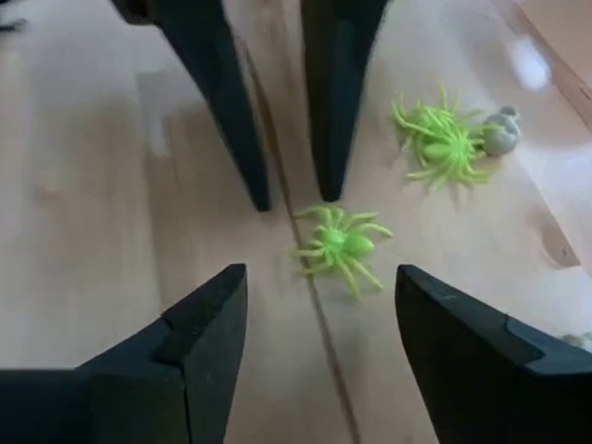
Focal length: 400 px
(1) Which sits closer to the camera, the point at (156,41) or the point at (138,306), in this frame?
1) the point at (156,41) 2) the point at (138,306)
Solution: 2
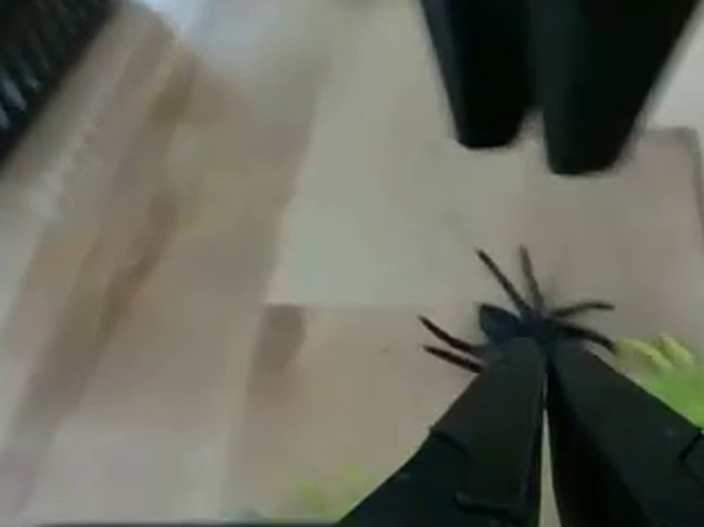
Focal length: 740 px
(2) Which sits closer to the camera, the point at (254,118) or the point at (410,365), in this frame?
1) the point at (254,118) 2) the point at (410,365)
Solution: 2
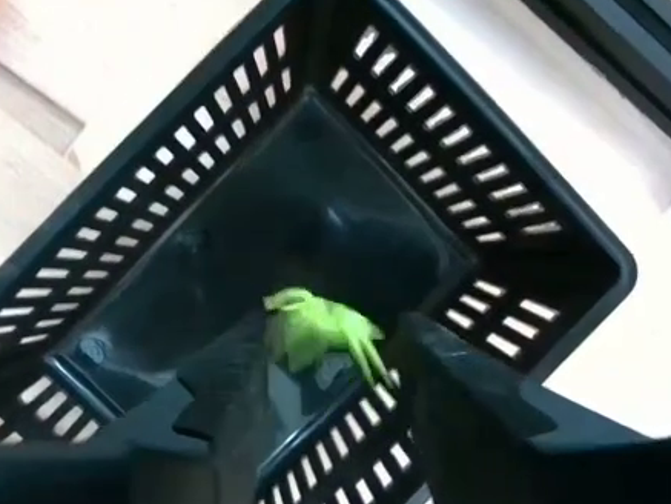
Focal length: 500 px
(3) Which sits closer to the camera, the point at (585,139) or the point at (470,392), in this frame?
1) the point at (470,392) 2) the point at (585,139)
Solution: 1
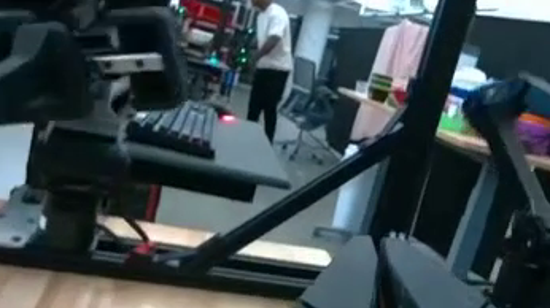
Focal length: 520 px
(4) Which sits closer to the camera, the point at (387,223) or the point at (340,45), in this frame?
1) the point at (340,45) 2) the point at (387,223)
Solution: 2
